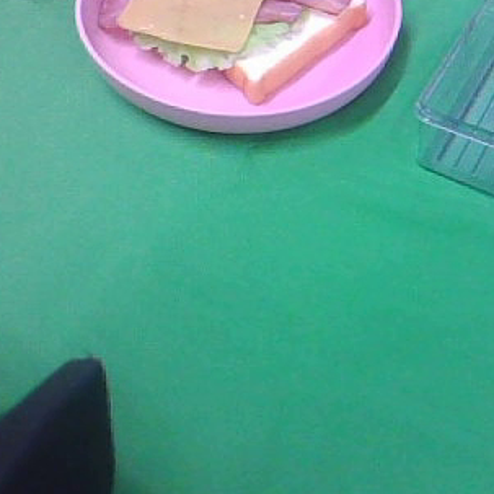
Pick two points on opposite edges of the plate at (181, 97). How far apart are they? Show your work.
Physical size ~ 19.7 cm
Edges: (77, 21), (400, 21)
Size in the image = 400 - 77 = 323 px
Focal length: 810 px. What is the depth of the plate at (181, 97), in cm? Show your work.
Distance = focal length * physical size / size in the image = 810 * 19.7 / 323 = 49.4 cm
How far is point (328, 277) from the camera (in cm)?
41.7
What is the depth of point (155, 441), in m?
0.359
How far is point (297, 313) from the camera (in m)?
0.403
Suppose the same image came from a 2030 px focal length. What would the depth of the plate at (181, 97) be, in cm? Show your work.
Distance = focal length * physical size / size in the image = 2030 * 19.7 / 323 = 123.8 cm
